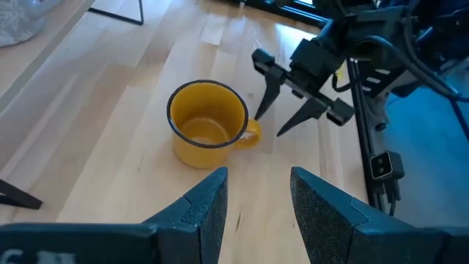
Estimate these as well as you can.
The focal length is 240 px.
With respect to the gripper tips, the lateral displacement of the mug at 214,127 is 2 in to the left.
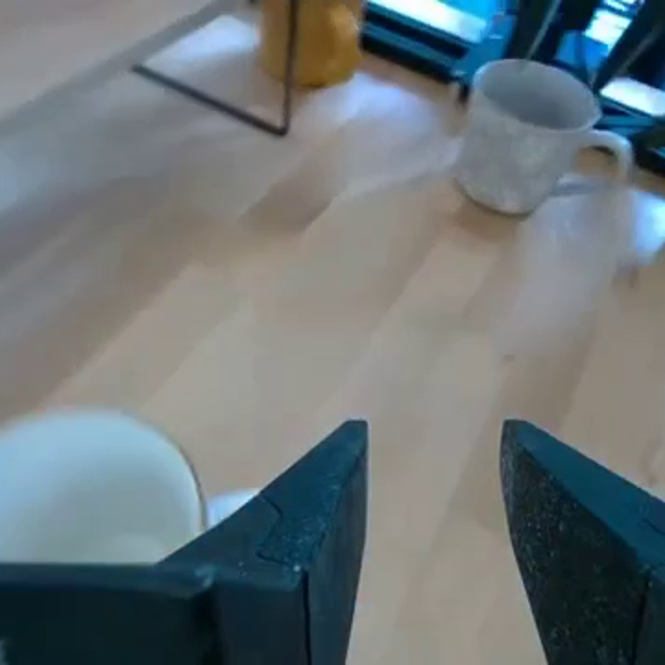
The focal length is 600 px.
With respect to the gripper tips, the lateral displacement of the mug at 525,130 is 4 in to the right.
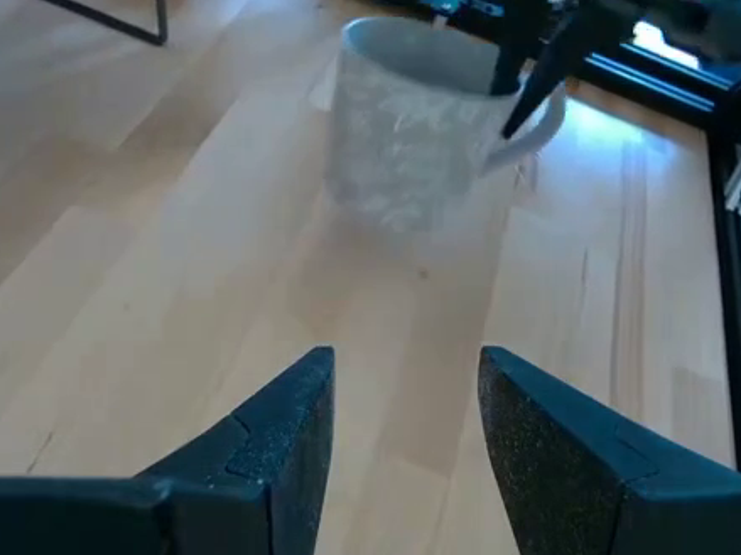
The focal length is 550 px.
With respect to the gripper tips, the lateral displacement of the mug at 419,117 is 1 in to the right.
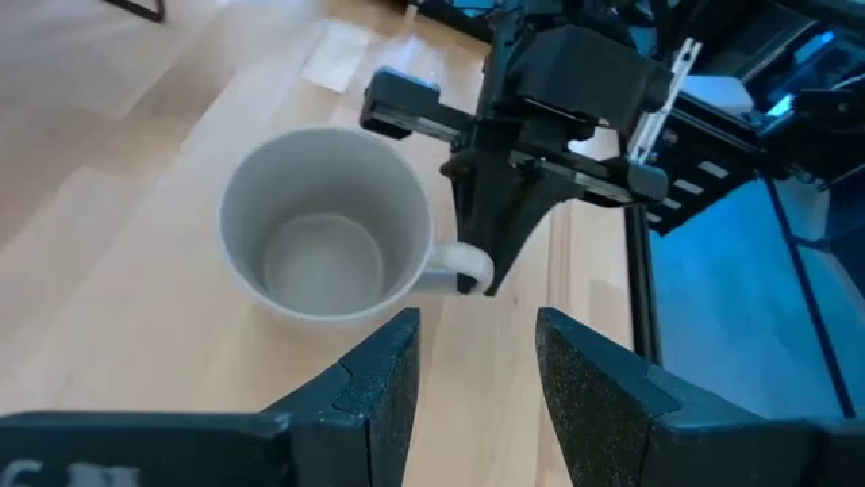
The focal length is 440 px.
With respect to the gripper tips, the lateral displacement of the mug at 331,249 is 3 in to the left.
